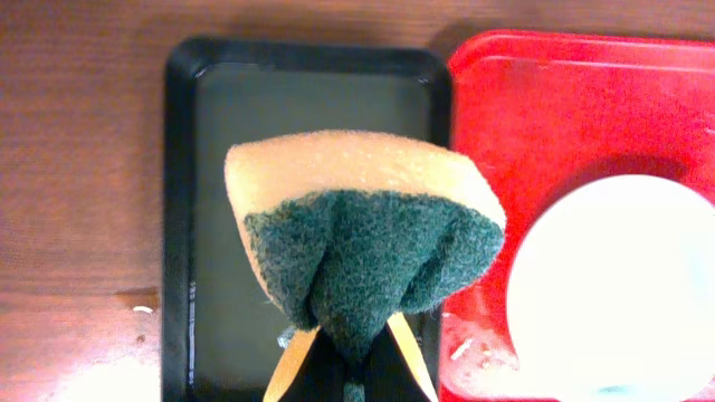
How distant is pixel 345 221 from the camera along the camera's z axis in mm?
66

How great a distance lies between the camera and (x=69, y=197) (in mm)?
267

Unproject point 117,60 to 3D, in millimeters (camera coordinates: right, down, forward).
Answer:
(-177, -104, 264)

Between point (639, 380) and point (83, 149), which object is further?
point (639, 380)

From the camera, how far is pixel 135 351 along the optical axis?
10.87 inches

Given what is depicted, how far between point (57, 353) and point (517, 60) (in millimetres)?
417

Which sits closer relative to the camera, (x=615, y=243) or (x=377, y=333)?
(x=377, y=333)

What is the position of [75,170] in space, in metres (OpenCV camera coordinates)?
(-0.211, -0.023, 0.266)

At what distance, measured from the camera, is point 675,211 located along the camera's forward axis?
289 millimetres

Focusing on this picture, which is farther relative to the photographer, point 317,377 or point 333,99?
point 333,99

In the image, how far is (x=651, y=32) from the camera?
0.286 m

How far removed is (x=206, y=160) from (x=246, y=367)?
161mm

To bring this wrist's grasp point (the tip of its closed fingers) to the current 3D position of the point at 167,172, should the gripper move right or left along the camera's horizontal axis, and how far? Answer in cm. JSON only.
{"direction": "left", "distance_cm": 12.2}

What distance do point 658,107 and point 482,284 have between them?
0.201 m

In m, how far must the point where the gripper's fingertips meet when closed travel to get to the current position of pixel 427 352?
0.198

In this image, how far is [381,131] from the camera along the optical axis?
0.273 m

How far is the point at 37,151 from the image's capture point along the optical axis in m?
0.264

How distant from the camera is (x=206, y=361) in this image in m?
0.275

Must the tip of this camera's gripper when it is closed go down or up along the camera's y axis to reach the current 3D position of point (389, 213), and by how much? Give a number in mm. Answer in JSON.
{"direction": "up", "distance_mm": 32}

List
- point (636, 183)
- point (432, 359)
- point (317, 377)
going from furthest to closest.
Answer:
1. point (636, 183)
2. point (432, 359)
3. point (317, 377)

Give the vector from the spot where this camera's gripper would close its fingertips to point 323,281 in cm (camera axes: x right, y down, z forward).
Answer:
(-0.6, -1.8, -2.3)

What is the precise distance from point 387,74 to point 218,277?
0.198 m

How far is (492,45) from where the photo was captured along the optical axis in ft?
0.885

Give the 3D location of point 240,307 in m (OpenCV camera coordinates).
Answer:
(-0.090, 0.081, 0.275)

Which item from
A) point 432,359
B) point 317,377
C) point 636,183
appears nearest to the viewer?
point 317,377

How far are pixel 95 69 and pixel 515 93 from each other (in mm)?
315

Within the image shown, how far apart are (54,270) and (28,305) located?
0.032m
